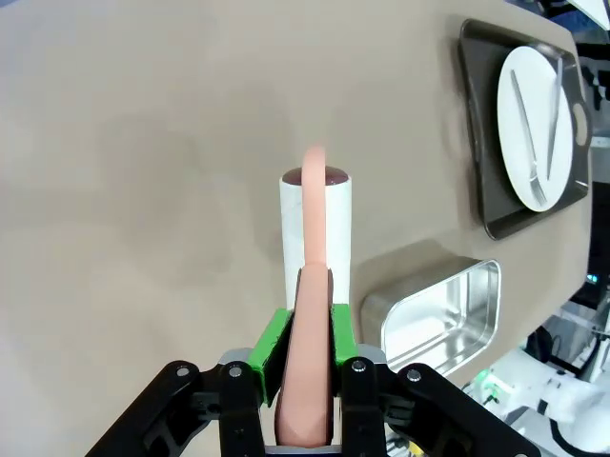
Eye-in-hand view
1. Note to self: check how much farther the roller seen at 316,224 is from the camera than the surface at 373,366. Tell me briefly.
Looks like 2.7 inches.
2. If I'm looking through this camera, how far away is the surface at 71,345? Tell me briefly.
Roughly 9.8 inches.
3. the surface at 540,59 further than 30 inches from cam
nope
